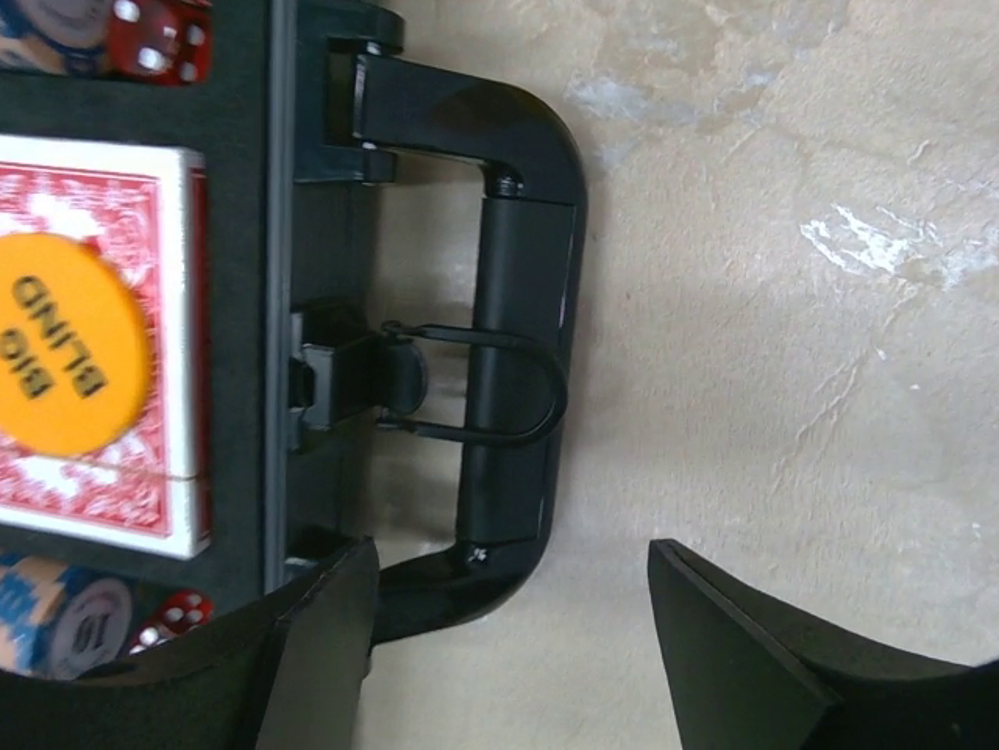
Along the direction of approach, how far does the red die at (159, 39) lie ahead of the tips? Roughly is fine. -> Approx. 7 cm.
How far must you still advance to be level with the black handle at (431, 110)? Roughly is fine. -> Around 6 cm forward.
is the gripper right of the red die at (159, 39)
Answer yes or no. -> yes
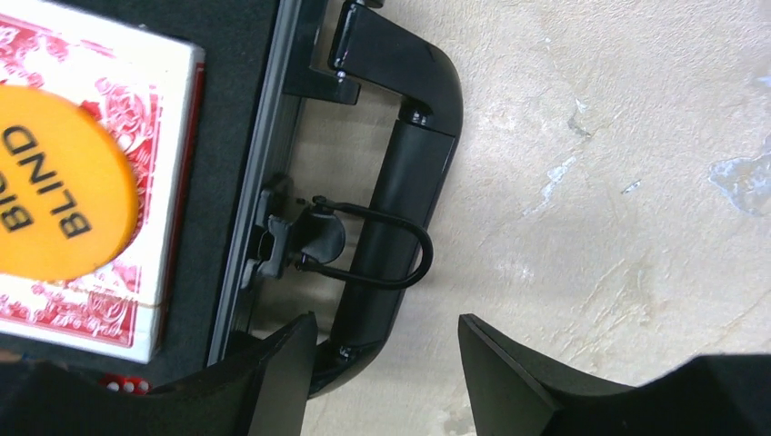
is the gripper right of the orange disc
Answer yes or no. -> yes
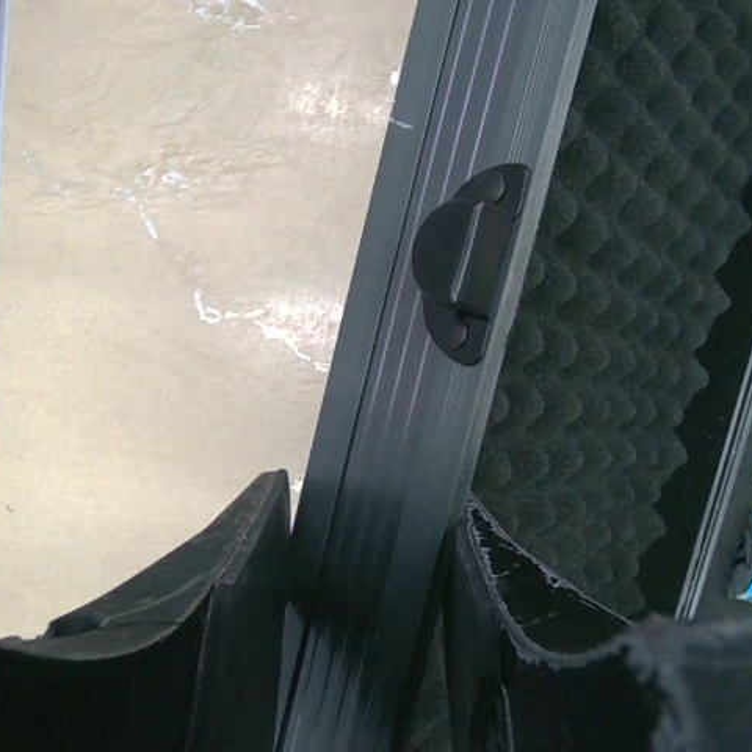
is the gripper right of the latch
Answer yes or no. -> no
